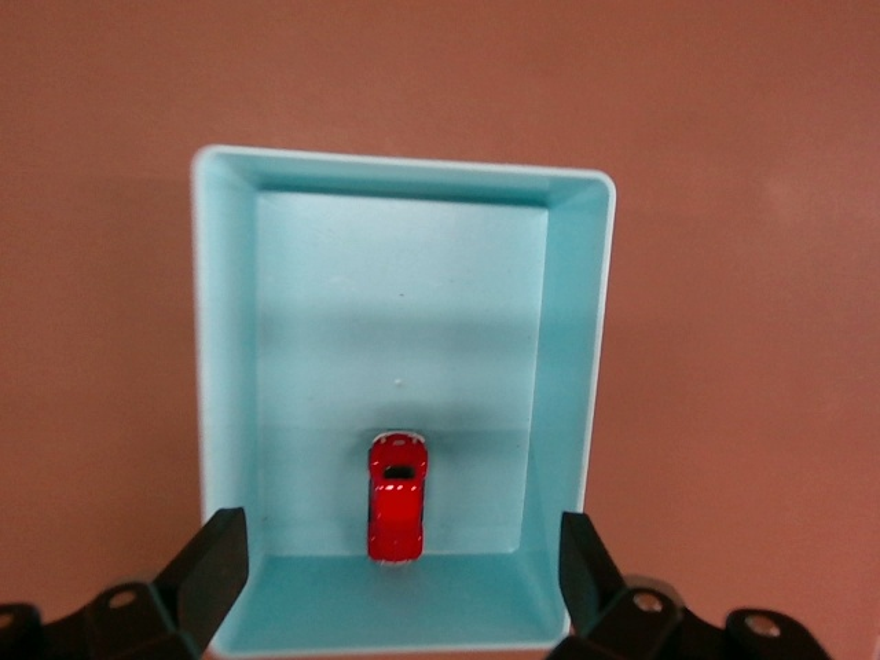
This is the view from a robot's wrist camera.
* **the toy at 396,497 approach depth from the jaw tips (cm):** 21.5
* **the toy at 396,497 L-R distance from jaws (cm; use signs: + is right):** -2.1
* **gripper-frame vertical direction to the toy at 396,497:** down
